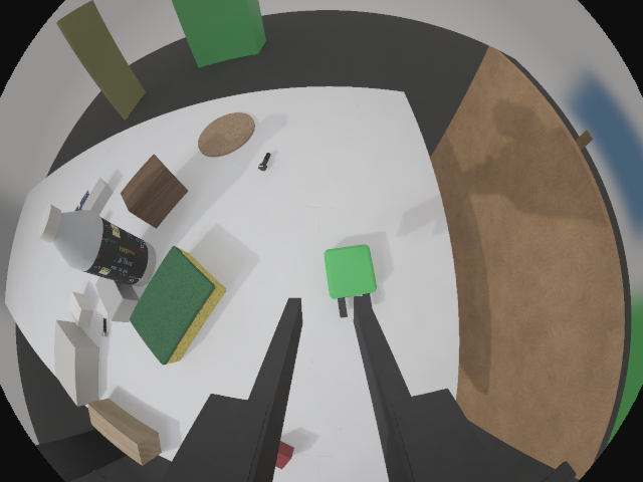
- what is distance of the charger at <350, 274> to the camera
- 7.1 inches or so.
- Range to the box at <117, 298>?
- Maybe 6.3 inches.
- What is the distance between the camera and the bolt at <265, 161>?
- 9.2 inches, roughly.
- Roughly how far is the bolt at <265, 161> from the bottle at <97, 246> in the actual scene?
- Roughly 7.8 inches in a straight line.
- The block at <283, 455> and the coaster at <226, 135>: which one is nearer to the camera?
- The block is closer to the camera.
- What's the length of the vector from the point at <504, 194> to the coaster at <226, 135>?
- It comes to 15.8 inches.
